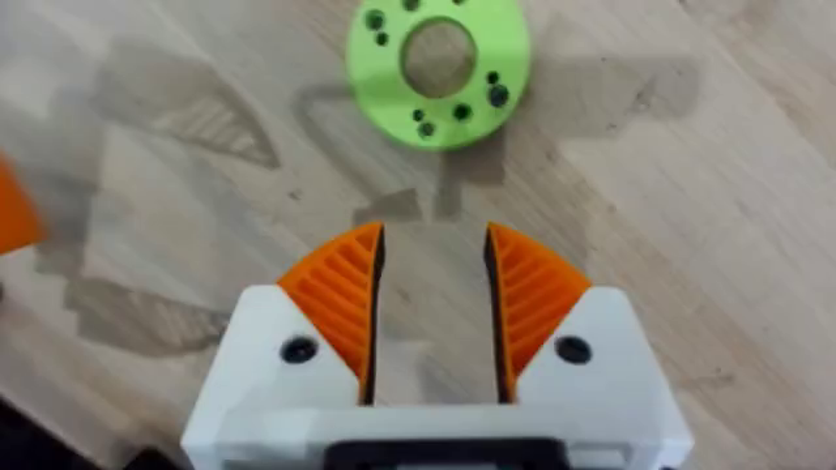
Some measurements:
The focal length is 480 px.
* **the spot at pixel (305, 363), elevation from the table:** 6.5 inches.
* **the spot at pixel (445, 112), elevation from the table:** 0.7 inches.
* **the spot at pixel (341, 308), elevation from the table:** 5.6 inches.
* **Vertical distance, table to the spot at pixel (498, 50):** 0.8 inches.
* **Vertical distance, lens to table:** 10.3 inches.
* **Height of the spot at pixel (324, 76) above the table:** 0.0 inches.
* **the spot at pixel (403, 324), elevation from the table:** 0.0 inches.
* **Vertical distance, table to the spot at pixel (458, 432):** 7.4 inches.
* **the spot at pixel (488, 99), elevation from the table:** 0.8 inches.
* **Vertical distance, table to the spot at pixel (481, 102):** 0.8 inches.
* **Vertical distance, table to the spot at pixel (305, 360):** 6.4 inches.
